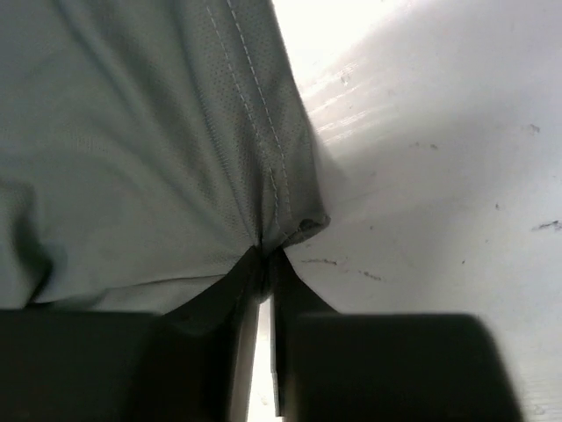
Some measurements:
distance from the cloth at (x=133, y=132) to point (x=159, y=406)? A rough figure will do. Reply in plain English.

About 12 centimetres, straight-line.

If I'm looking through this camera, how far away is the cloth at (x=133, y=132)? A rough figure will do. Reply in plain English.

14 centimetres.

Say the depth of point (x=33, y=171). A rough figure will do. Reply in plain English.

Estimated at 16 centimetres.

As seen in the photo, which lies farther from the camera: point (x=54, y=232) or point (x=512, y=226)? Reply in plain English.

Point (x=54, y=232), I'd say.

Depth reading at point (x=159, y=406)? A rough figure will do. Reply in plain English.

Its depth is about 4 centimetres.

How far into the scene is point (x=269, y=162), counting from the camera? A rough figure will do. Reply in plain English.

About 13 centimetres from the camera.

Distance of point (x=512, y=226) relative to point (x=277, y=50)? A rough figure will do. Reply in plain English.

Roughly 10 centimetres in a straight line.

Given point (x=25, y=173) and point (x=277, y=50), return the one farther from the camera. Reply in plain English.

Point (x=25, y=173) sits farther back.

